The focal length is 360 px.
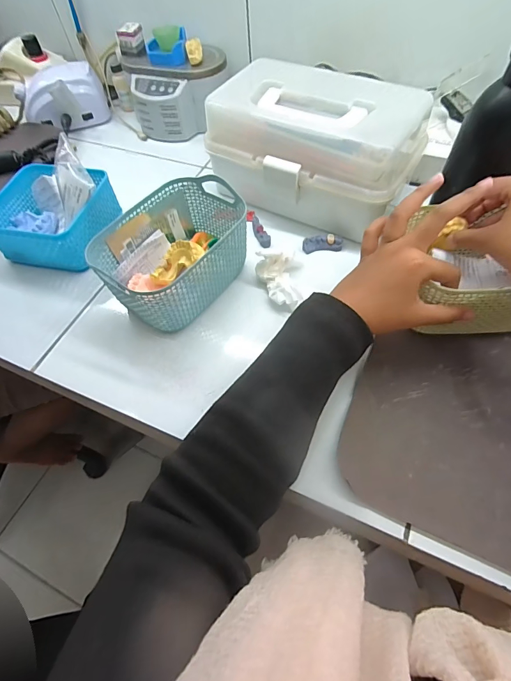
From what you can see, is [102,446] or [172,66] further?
[102,446]

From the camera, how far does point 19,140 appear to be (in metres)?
0.65

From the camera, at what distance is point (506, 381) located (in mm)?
350

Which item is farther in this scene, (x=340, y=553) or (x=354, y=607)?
(x=340, y=553)

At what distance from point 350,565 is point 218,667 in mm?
107

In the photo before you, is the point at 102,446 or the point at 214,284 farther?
the point at 102,446

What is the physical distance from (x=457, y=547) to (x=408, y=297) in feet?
0.66

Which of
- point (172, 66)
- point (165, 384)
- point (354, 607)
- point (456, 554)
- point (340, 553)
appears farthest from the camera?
point (172, 66)

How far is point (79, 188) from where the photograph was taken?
0.43 m

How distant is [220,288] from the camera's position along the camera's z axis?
419 mm

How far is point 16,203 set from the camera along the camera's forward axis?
47.3cm

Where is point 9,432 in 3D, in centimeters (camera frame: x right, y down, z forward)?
(-58.1, 21.7, 84.1)

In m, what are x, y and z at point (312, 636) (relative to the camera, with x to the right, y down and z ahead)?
(0.027, 0.142, 0.171)

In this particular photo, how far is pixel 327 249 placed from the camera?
1.495ft

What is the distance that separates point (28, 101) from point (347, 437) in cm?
76.4

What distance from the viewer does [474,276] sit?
35.8 cm

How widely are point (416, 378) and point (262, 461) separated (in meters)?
0.19

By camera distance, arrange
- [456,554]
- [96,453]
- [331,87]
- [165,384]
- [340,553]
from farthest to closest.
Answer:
[96,453] → [331,87] → [165,384] → [456,554] → [340,553]

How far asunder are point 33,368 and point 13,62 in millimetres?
631

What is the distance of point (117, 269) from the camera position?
1.343 feet

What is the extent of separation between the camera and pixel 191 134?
0.60 m

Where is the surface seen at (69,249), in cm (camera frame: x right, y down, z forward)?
(-22.7, -11.1, 43.3)

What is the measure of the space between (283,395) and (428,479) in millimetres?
150
